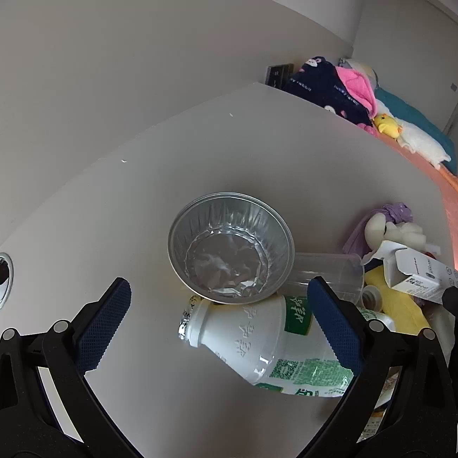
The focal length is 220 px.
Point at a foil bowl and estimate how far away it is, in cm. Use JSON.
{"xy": [230, 245], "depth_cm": 17.4}
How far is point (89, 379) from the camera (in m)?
0.10
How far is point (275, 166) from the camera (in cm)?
23.8
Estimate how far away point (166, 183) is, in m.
0.21
